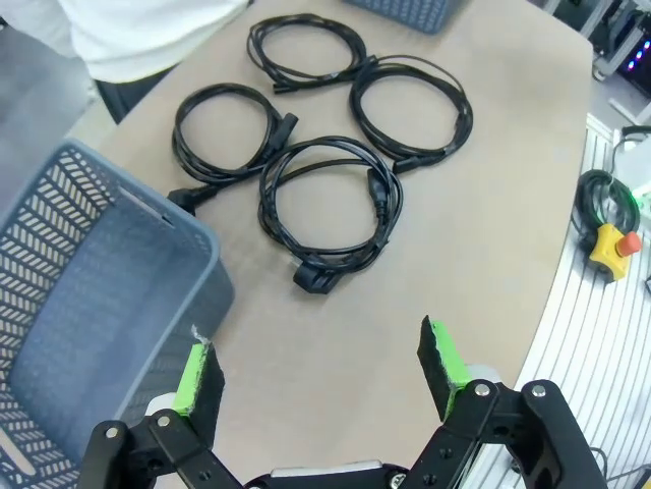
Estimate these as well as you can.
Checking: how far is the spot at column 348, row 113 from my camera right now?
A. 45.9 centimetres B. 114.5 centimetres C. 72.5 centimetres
A
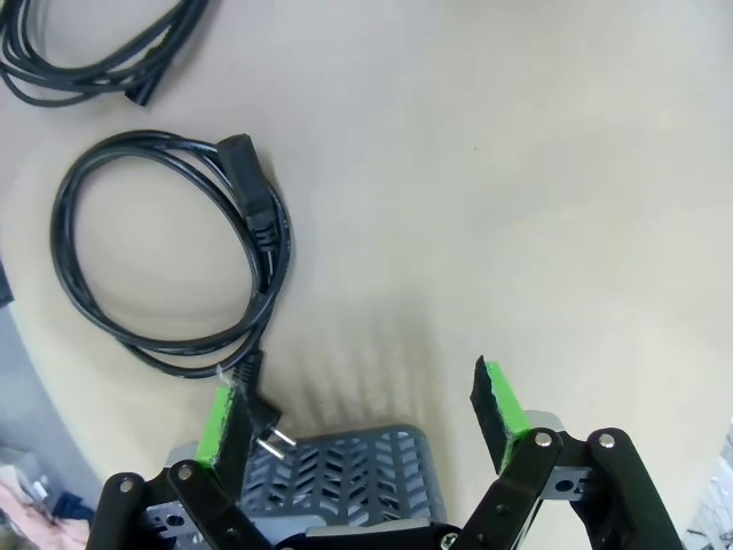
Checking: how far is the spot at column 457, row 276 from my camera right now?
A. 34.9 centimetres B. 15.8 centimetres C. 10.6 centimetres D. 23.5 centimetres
D
